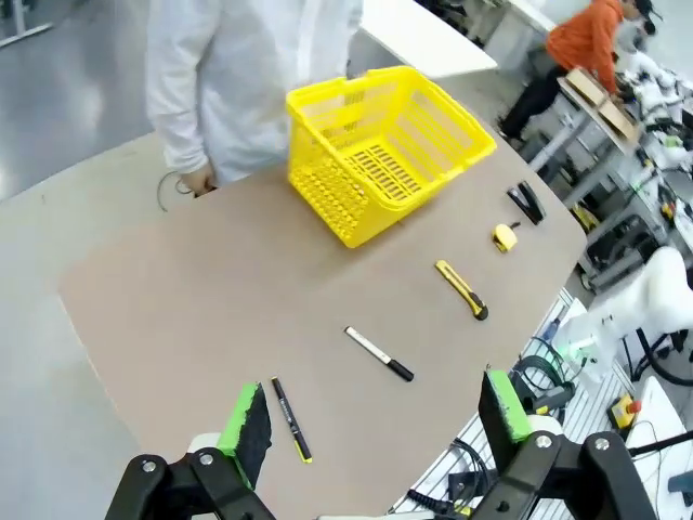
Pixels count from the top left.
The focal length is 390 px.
> How far is the spot at (117,87) from where the picture was taken? Answer in a sentence.
It's roughly 184.3 centimetres from the lens.
> Range to the spot at (617,255)? Answer in a sentence.
It's about 224.4 centimetres away.
> the spot at (364,89) further than 150 centimetres from cam
(Y/N)
N
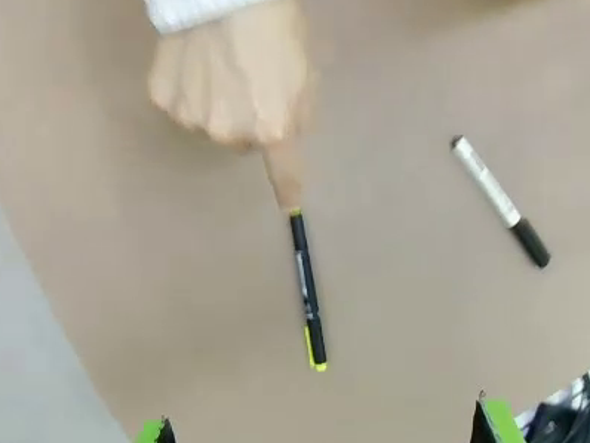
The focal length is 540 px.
> How far is the spot at (417,137) from where the picture was taken? Answer in a sentence.
It's roughly 42.6 centimetres from the lens.
> Range to the spot at (439,285)? Answer in a sentence.
It's about 43.4 centimetres away.
> the spot at (52,31) further than 50 centimetres from cam
(Y/N)
N
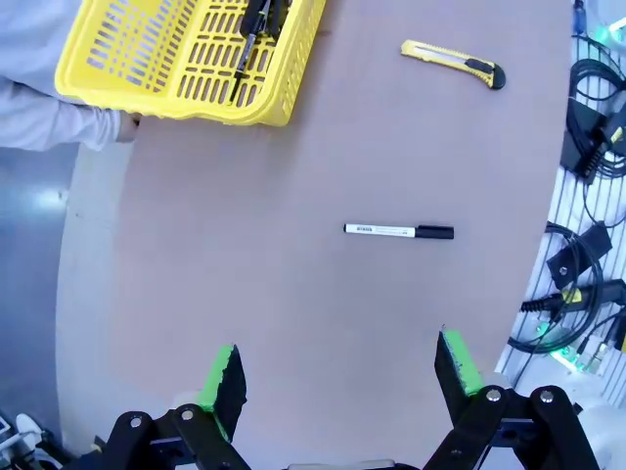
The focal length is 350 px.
> How far is the spot at (27,411) from where the picture was taken? Answer in a sentence.
It's roughly 173.5 centimetres from the lens.
> Range to the spot at (155,177)? Answer in a sentence.
It's about 47.3 centimetres away.
> the spot at (318,316) further than 28 centimetres from cam
(Y/N)
Y
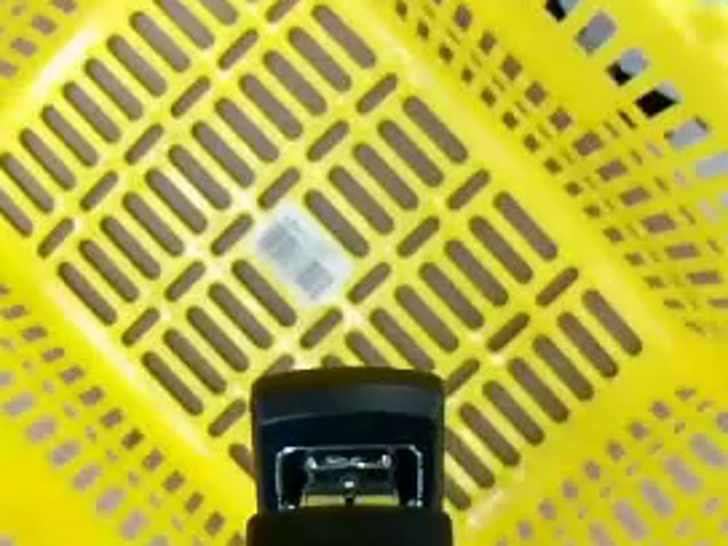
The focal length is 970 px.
> How far is the spot at (464,477) from where the picture was taken? Answer in a sentence.
It's roughly 39.8 centimetres from the lens.
> Range to the spot at (349,204)? Answer in a sentence.
It's about 39.5 centimetres away.
> the spot at (424,523) further than 20 centimetres from cam
(Y/N)
N
